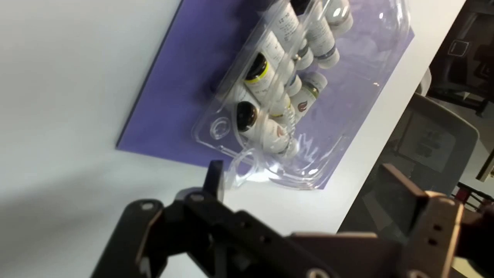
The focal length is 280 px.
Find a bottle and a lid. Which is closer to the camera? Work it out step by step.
Bottle: pixel (319, 37), depth: about 24.6 cm
Lid: pixel (259, 64), depth: about 20.7 cm
Depths: 20.7 < 24.6
Answer: lid
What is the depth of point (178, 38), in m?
0.193
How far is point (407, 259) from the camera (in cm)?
7.6
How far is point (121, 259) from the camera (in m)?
0.082
